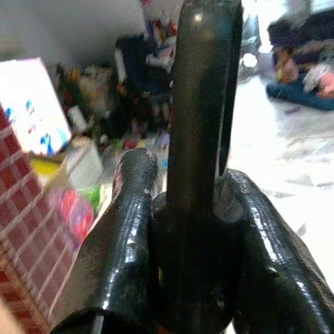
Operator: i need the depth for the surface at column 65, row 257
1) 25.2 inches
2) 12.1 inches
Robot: 1
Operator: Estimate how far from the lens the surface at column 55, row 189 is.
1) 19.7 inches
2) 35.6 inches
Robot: 2
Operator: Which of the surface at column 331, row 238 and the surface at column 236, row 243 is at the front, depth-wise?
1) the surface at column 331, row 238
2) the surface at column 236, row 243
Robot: 2
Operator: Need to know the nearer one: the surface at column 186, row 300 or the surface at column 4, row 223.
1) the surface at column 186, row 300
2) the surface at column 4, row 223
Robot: 1
